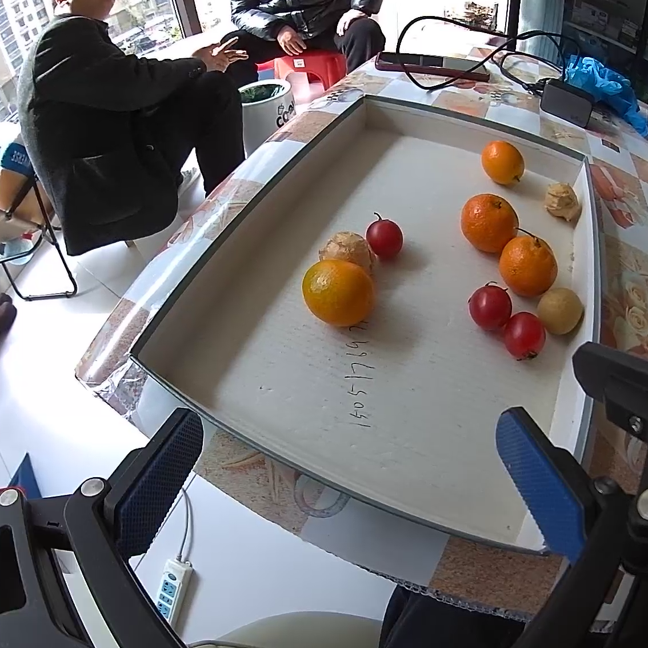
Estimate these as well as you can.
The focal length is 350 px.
Prompt: If you measured from the camera, would the power strip seen at x=174, y=580 or the blue plastic bag seen at x=590, y=74 be closer?
Response: blue plastic bag

Prompt: the yellow-brown round fruit seen at x=339, y=294, width
I need it in mm. Number only.
Response: 36

Prompt: Is the shallow white tray seen at x=235, y=343 or is the red tomato seen at x=523, y=337 the farther one from the camera?
Response: shallow white tray

